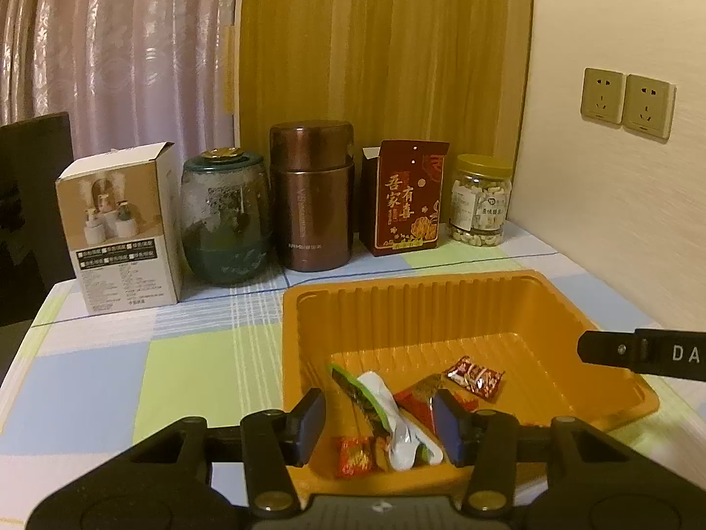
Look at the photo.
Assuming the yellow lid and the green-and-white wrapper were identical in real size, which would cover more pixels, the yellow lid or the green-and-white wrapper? The green-and-white wrapper.
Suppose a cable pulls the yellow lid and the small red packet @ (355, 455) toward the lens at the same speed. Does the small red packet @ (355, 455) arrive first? Yes.
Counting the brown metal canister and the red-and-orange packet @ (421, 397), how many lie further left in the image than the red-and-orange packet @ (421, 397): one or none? One.
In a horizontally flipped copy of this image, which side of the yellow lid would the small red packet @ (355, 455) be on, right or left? Right.
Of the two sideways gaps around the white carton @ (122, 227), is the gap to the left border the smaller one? Yes.
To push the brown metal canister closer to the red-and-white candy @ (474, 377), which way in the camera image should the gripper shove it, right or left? Right.
